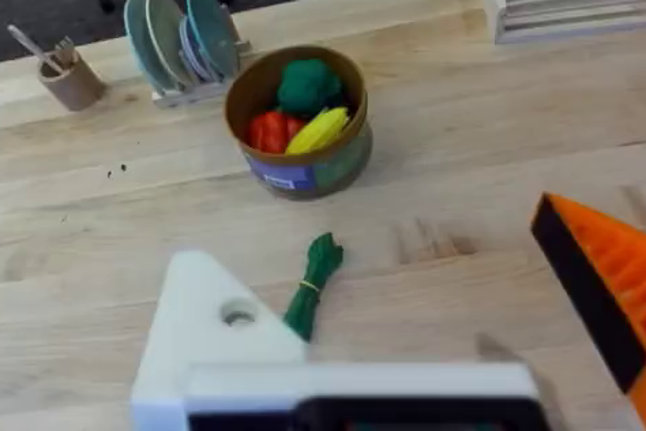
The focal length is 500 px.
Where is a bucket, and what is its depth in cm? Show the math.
Position in the image: (304, 176)
Edge pixels: (286, 48), (311, 198)
Size in pixels = sqrt((311 - 286)**2 + (198 - 48)**2) = 152 px
Real size ~ 15.7 cm
Depth = focal length * real size / size in pixels = 500 * 15.7 / 152 = 51.6 cm
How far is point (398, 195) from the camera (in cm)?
51.4
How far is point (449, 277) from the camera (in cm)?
46.2
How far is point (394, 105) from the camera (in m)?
0.573
